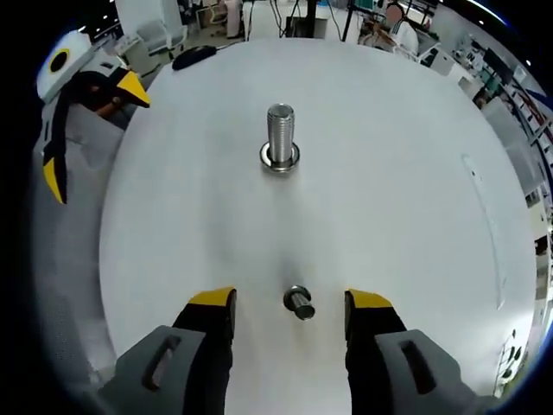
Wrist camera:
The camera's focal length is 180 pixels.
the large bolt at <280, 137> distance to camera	129 millimeters
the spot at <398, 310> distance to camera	126 millimeters
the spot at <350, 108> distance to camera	210 millimeters
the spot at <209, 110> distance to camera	206 millimeters
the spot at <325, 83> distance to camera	231 millimeters
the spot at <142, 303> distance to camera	124 millimeters
